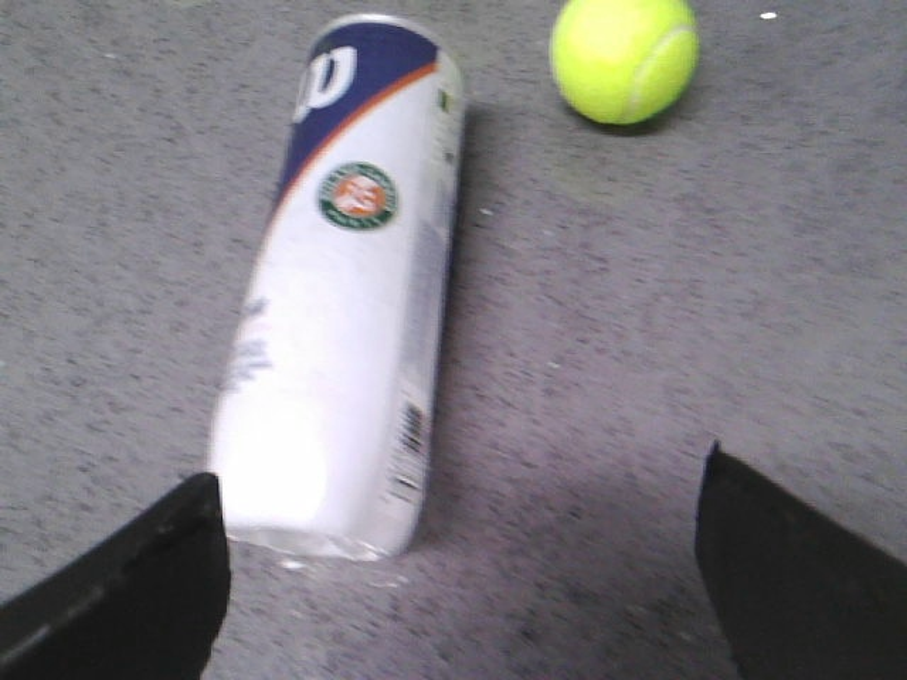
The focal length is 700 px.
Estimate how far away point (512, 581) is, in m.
0.259
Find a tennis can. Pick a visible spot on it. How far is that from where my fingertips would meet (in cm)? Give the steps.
Where the fingertips would meet: at (466, 515), depth ~ 11.7 cm
Tennis can: at (326, 403), depth ~ 22.2 cm
Ahead = object depth - fingertip depth = 22.2 - 11.7 = 10.5 cm
Right of the fingertips ~ -4.2 cm
Down from the fingertips ~ -0.7 cm
Distance = sqrt(ahead**2 + right**2 + down**2) = sqrt(10.5**2 + (-4.2)**2 + (-0.7)**2) = 11.3 cm
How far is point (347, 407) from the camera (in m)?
0.223
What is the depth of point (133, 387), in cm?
30.2
